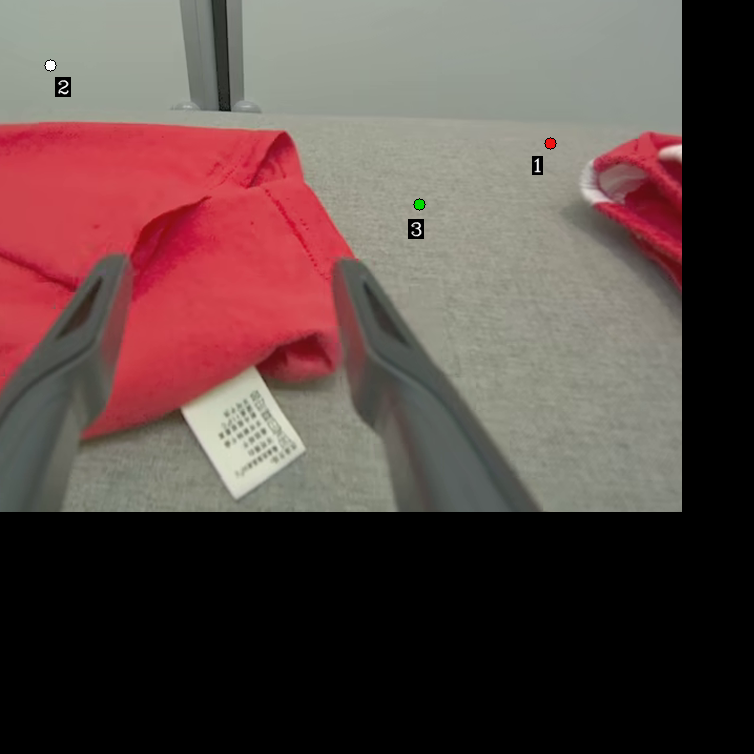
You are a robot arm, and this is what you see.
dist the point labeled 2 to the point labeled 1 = 0.577 m
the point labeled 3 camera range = 0.259 m
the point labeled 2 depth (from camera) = 0.589 m
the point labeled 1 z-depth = 0.337 m
